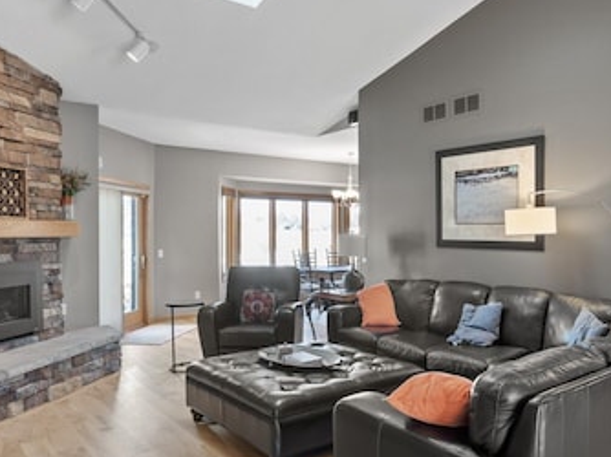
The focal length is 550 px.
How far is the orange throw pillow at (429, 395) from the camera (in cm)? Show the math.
Edge pixels: (388, 395), (468, 411)
Actual span: about 31.6 cm
Span in the image = sqrt((468 - 388)^2 + (411 - 395)^2) = 82 px
Depth = focal length * actual span / span in the image = 550 * 31.6 / 82 = 212.0 cm
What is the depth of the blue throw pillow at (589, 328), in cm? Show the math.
Edge pixels: (594, 312), (567, 344)
Actual span: about 27.5 cm
Span in the image = sqrt((594 - 567)^2 + (344 - 312)^2) = 42 px
Depth = focal length * actual span / span in the image = 550 * 27.5 / 42 = 360.1 cm
